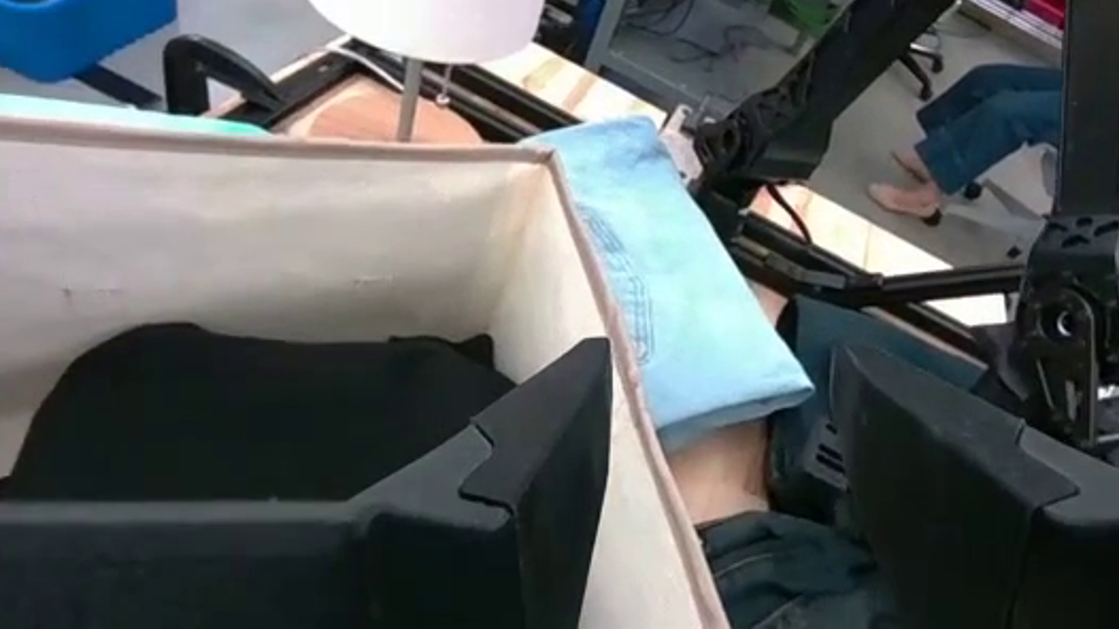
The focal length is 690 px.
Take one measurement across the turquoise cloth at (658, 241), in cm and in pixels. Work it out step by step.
Real size ≈ 26.4 cm
Edge pixels: (604, 122), (740, 422)
Size in the image = √((740 − 604)² + (422 − 122)²) = 329 px
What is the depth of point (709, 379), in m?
0.485
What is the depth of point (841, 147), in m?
2.651
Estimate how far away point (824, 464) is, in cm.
45.0
